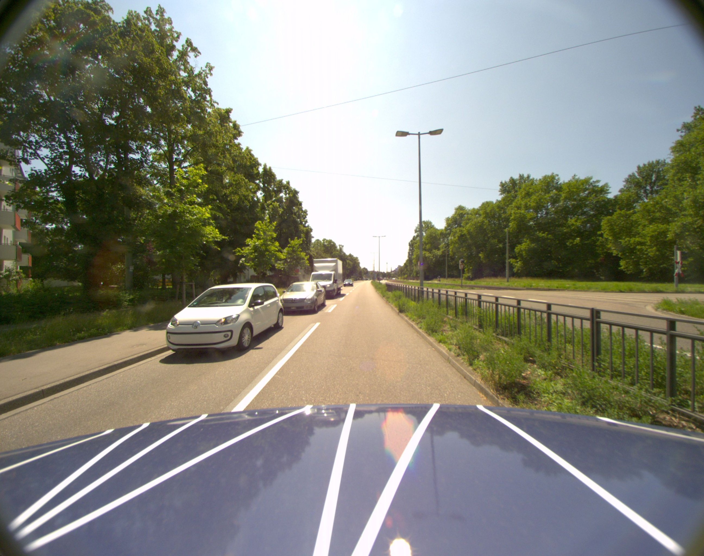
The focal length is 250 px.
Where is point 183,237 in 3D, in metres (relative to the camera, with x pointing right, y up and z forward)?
(-7.51, 1.90, 10.95)

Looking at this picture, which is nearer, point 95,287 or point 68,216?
point 68,216

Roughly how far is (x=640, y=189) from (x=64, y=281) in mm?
154340

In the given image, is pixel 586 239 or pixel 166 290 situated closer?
pixel 166 290

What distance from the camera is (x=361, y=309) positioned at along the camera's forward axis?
1287 cm

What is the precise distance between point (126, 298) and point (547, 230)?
239 ft

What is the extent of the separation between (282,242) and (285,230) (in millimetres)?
1980

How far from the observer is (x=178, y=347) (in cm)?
486

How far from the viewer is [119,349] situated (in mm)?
5835

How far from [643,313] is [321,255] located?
5430 centimetres

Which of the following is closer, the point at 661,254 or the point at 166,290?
the point at 166,290

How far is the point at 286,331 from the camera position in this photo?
7.96 m

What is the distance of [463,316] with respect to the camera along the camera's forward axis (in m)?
6.78

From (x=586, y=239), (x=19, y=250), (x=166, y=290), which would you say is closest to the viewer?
(x=166, y=290)

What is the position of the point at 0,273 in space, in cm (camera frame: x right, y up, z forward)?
(-2557, 51, 1793)

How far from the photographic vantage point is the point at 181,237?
35.3 ft

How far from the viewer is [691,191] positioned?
29.4 m

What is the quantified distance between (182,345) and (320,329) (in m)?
4.03

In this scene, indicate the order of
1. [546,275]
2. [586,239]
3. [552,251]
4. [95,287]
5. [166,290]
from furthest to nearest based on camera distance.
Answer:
[552,251]
[546,275]
[586,239]
[166,290]
[95,287]

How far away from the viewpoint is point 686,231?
3159 centimetres

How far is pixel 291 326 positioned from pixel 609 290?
25803 millimetres

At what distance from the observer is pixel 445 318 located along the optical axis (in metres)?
7.62

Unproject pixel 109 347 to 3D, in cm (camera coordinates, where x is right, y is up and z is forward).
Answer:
(-589, -160, 597)
